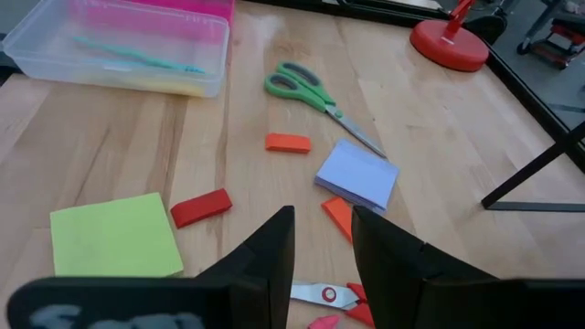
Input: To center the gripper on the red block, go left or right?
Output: left
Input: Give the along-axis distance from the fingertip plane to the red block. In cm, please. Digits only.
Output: 13.1
